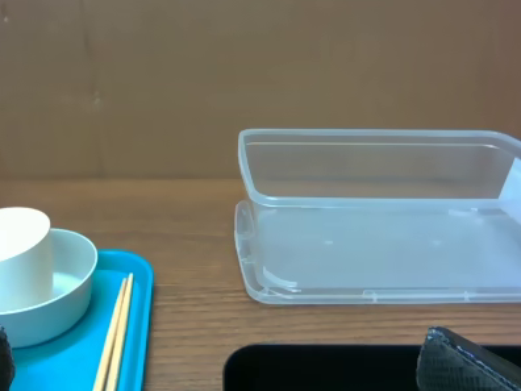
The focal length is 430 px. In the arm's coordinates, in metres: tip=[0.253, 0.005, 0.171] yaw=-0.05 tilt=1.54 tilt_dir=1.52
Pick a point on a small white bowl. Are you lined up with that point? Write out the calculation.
Small white bowl: pixel (34, 324)
Going straight down, the gripper lands: below the picture
Gap right in the picture ~ -0.135 m
Gap up in the picture ~ 0.172 m
Picture right, in the arm's axes = (cos(yaw), sin(yaw)) = (cos(-0.05), sin(-0.05)) = (0.999, -0.050)
Picture up, in the arm's axes = (-sin(yaw), cos(yaw)) = (0.050, 0.999)
Move = gap right * picture right + gap up * picture up = -0.135 * (0.999, -0.050) + 0.172 * (0.050, 0.999) = (-0.126, 0.179) m
New position = tip + move = (0.253, 0.005) + (-0.126, 0.179) = (0.127, 0.184) m
Length of the move = sqrt((-0.126)**2 + 0.179**2) = 0.219 m
Lined up (within 0.02 m)? 0.219 >= 0.02, so no
